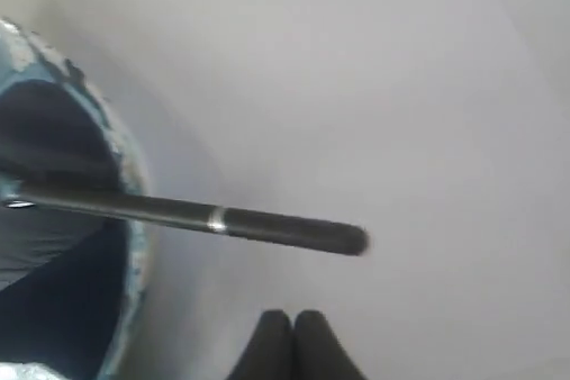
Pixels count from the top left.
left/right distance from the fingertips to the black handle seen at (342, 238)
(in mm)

Right: 15 millimetres.

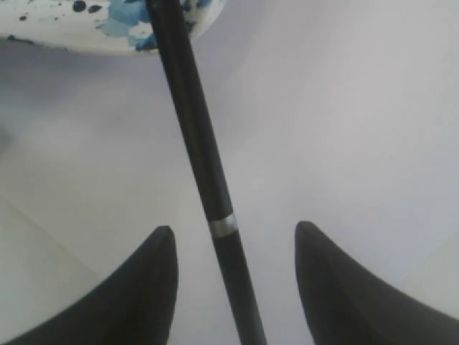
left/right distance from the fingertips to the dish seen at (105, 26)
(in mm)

Left: 46 millimetres.

